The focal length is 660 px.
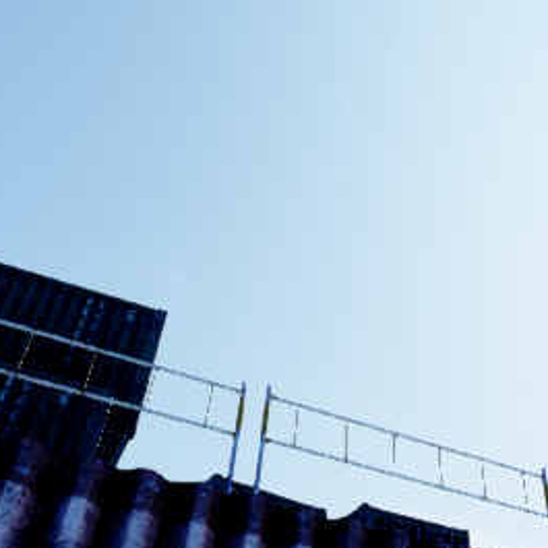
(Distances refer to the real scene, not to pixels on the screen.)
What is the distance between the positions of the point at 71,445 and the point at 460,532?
7972mm

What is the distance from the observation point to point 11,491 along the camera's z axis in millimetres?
5377

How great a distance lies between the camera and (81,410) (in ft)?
32.3

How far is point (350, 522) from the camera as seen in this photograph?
6298mm

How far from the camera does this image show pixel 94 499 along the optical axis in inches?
222

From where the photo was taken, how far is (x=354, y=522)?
6.31 metres

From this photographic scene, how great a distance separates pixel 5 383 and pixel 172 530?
4.91m

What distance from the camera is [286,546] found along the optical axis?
6.01 meters

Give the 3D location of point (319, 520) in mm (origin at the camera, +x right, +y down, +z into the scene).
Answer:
(472, 2355, 6350)

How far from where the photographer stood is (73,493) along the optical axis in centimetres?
554

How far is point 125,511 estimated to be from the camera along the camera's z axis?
5.65 meters

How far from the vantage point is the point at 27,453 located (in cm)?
559

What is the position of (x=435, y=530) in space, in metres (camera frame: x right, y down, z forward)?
(3.25, 5.07, 12.89)

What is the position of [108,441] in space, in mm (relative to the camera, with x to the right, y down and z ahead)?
(-2725, 2840, 11589)
